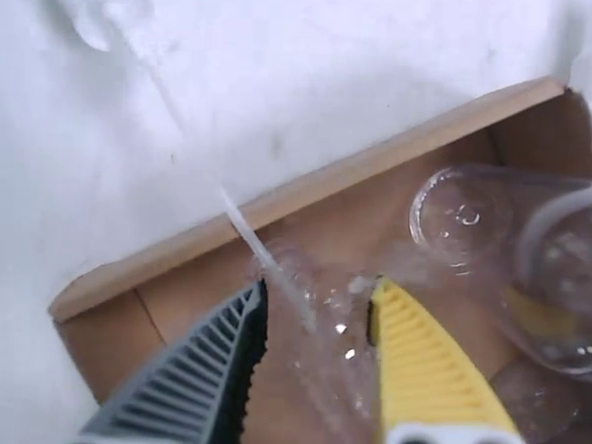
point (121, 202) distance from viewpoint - 162 millimeters
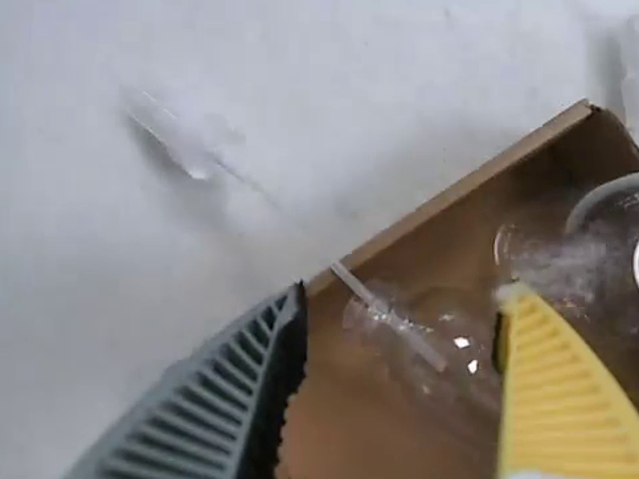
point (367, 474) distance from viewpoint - 213 millimeters
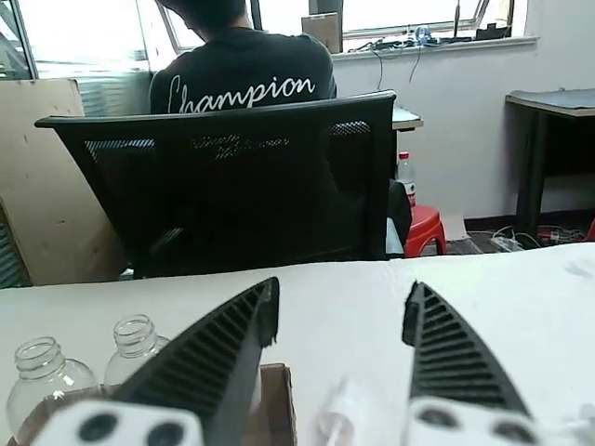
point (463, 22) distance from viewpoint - 2160 millimeters
